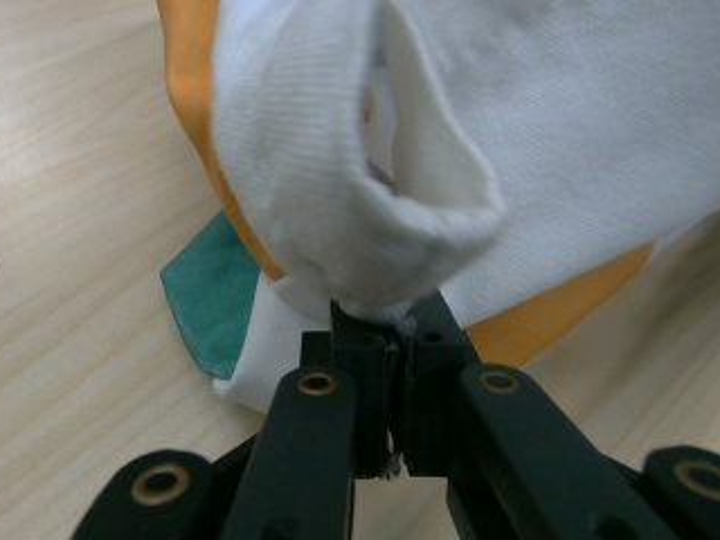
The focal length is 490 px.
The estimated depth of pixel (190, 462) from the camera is six centimetres.
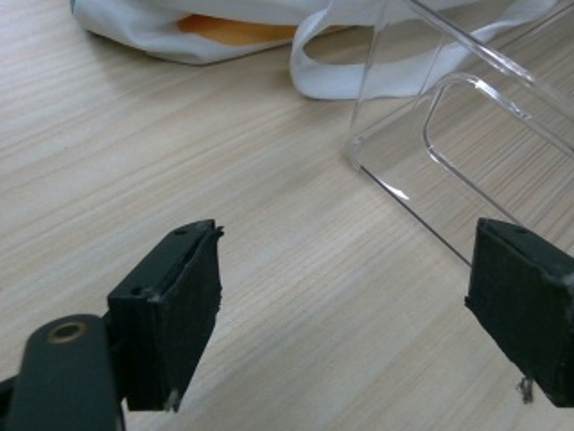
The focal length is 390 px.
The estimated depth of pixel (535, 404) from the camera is twelve centimetres.
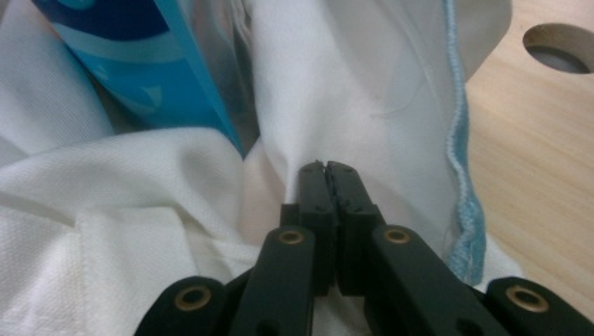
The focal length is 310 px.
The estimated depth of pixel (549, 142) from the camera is sixteen centimetres.
